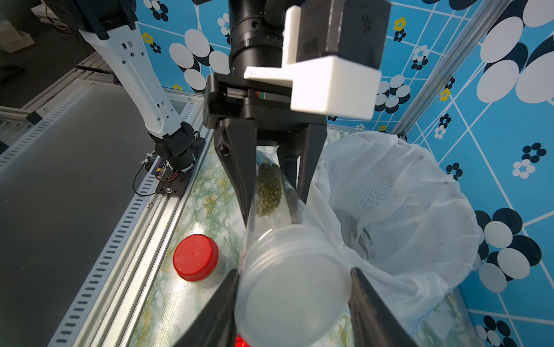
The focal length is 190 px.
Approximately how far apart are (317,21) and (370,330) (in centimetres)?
10.9

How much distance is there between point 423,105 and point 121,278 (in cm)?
96.5

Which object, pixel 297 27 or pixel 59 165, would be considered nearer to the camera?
pixel 297 27

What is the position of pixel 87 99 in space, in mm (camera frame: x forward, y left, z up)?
(657, 683, 224)

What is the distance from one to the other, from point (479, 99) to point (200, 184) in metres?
0.774

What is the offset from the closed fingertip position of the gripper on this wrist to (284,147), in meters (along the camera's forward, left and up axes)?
(0.094, 0.004, 0.071)

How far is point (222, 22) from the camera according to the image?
55.5 centimetres

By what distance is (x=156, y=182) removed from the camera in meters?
0.530

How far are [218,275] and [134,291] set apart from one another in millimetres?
166

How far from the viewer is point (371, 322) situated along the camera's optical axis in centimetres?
6.6

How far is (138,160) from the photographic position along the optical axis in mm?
564

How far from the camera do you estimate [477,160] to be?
1.614ft

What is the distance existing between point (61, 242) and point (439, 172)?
780 mm

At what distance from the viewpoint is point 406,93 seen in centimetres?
67.7

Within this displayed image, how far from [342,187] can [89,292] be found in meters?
0.557

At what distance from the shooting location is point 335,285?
8.2cm

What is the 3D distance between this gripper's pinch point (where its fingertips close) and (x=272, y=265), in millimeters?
27

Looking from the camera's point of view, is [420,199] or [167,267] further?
[167,267]

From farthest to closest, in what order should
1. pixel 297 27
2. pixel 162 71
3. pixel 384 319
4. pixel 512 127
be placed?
pixel 162 71
pixel 512 127
pixel 297 27
pixel 384 319

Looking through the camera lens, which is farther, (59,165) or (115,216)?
(59,165)

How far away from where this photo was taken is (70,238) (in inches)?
17.30

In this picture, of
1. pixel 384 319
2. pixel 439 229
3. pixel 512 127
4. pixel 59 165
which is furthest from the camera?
pixel 59 165

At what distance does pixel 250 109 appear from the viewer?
135 mm

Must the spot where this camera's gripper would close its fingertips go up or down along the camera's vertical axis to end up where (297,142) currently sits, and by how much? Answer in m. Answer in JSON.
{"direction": "up", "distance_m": 0.073}

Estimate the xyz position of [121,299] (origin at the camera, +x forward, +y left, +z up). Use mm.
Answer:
(390, 337, -243)

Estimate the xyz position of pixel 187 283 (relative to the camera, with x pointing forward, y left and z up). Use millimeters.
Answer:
(416, 216, -228)

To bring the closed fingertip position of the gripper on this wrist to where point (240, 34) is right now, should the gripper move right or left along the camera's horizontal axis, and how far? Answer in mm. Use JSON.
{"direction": "left", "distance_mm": 41}
